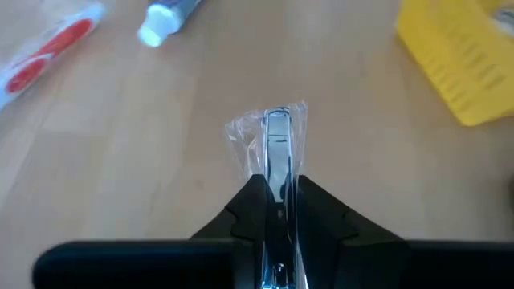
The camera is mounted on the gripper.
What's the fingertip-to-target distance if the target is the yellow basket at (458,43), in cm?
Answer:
13.1 centimeters
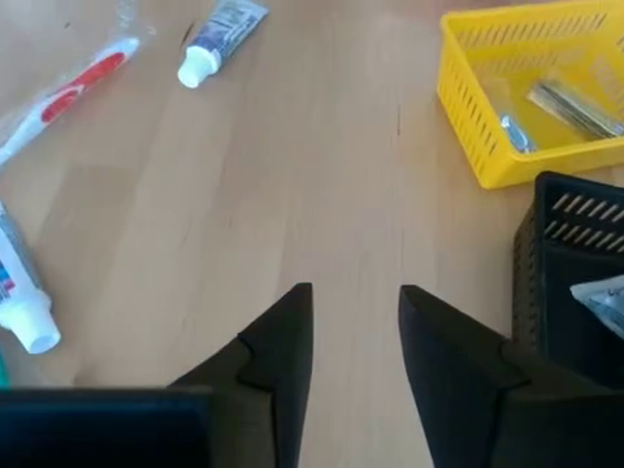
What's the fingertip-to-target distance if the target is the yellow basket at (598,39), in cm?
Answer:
32.1 centimeters
